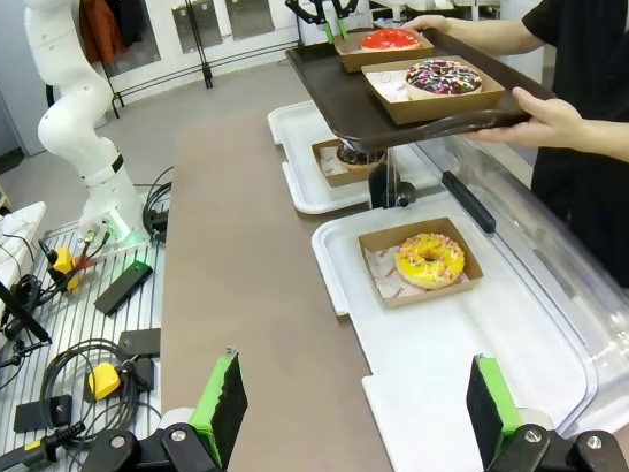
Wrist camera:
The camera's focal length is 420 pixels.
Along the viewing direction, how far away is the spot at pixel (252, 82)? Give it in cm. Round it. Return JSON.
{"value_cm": 360}
